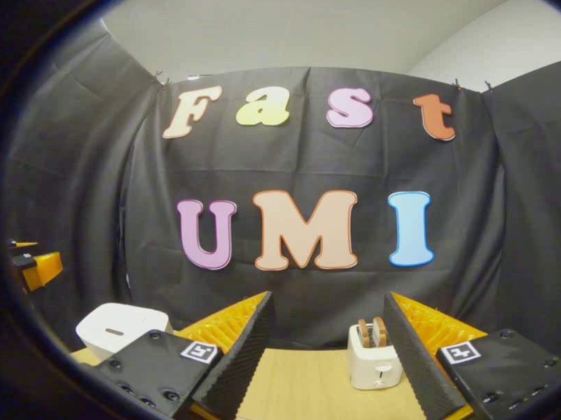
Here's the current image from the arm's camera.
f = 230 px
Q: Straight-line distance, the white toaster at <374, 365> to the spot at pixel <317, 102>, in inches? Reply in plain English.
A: Straight-line distance, the white toaster at <374, 365> to the spot at pixel <317, 102>: 39.1 in.
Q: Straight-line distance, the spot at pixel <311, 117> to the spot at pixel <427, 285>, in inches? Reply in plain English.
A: Straight-line distance, the spot at pixel <311, 117> to the spot at pixel <427, 285>: 33.1 in.
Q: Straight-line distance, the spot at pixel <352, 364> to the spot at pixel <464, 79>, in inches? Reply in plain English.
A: Straight-line distance, the spot at pixel <352, 364> to the spot at pixel <464, 79>: 68.6 in.
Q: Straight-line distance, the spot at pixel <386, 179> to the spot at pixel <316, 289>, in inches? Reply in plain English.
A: Straight-line distance, the spot at pixel <386, 179> to the spot at pixel <316, 289>: 19.7 in.
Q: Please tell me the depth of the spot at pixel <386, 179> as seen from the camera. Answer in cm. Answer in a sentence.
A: The camera sees the spot at pixel <386, 179> at a depth of 70.2 cm.
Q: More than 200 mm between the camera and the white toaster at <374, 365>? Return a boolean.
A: true
